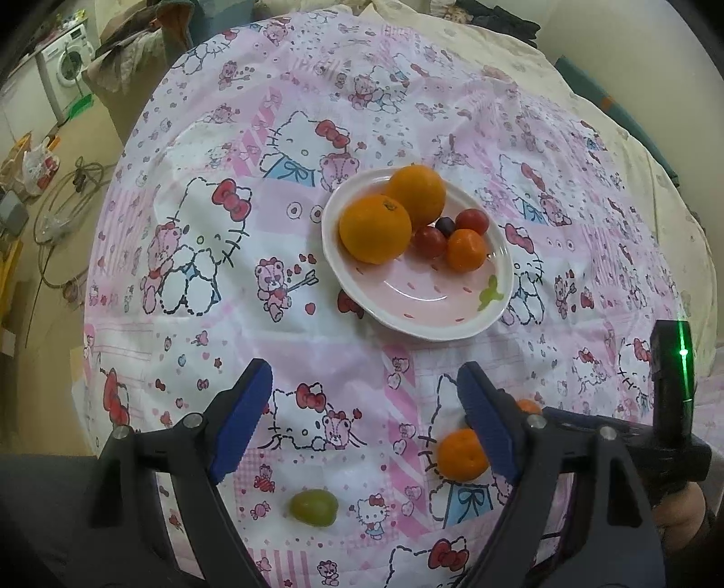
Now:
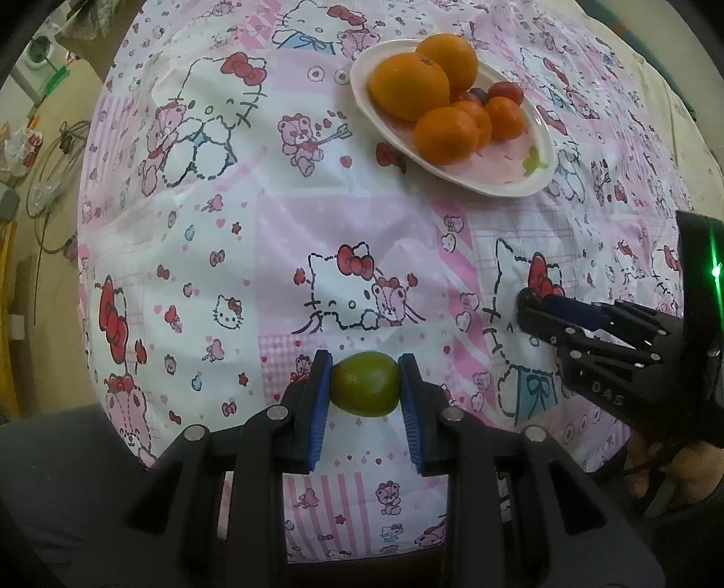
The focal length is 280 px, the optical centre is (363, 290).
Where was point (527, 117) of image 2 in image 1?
[492, 244]
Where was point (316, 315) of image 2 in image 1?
[276, 437]
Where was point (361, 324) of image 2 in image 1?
[311, 446]
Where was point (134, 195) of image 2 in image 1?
[137, 308]
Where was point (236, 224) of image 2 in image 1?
[218, 359]
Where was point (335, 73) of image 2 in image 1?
[311, 210]
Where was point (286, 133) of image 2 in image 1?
[261, 279]
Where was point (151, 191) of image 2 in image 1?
[151, 311]
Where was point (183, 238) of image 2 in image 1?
[176, 363]
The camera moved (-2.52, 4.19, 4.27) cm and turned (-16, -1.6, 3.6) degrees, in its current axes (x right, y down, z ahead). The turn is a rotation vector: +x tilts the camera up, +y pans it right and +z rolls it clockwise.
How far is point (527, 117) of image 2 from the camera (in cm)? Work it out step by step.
Same point in image 1: (492, 244)
Lens distortion: too large to triangulate
Estimated depth: about 20.9 cm
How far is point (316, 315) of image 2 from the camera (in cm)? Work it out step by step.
Same point in image 1: (276, 437)
Lens distortion: too large to triangulate
Estimated depth: about 15.2 cm
